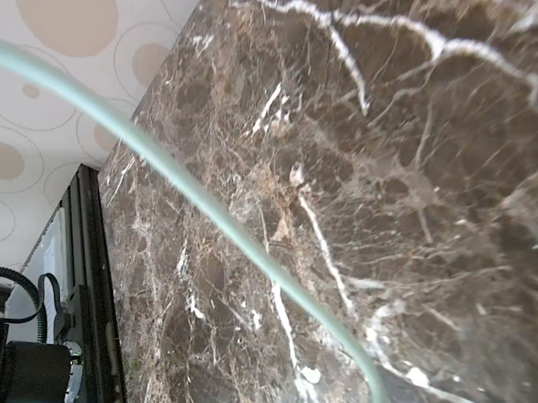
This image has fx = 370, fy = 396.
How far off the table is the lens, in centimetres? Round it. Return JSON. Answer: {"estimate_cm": 17}
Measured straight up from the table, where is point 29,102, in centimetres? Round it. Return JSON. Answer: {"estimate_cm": 9}
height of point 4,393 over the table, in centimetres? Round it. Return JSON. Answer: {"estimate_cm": 7}
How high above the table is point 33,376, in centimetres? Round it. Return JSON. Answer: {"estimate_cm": 5}
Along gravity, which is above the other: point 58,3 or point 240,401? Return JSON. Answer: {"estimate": "point 58,3"}
